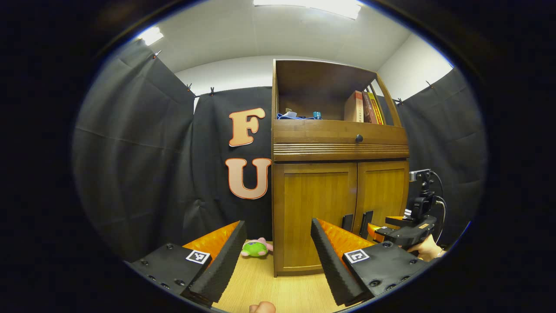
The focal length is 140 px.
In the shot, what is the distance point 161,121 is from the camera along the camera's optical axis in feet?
1.961

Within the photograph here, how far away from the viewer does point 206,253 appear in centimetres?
6.8

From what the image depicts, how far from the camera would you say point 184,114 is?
0.846m

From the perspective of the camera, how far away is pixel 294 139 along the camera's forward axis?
0.430 meters

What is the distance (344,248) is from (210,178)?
3.313 ft

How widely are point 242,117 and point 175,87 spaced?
64.8 cm

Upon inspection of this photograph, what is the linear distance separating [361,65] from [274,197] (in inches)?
125.63

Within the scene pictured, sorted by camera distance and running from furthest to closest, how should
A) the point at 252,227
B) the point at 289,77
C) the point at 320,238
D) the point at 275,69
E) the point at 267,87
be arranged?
the point at 267,87 > the point at 252,227 > the point at 289,77 > the point at 275,69 > the point at 320,238

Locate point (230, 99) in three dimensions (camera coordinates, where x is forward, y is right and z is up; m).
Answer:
(1.109, -0.421, 0.604)

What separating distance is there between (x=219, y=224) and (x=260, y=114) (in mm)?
1025

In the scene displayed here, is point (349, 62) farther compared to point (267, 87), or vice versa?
point (349, 62)

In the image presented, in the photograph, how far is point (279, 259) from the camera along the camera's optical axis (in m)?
0.381

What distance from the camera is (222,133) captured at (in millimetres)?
1006

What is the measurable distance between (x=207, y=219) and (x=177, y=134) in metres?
0.705

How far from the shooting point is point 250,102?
108.0cm

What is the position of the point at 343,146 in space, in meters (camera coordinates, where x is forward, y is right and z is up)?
(0.416, 0.217, 0.044)

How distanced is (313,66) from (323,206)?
80.5 centimetres

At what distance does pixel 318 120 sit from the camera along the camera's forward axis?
1.445ft

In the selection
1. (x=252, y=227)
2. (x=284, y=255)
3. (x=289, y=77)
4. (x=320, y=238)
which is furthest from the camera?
(x=252, y=227)

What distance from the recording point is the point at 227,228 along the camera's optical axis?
0.395 feet

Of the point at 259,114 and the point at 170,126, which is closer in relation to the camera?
the point at 170,126

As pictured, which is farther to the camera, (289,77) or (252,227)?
(252,227)

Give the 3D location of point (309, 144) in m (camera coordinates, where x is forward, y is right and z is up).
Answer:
(0.424, 0.102, 0.049)
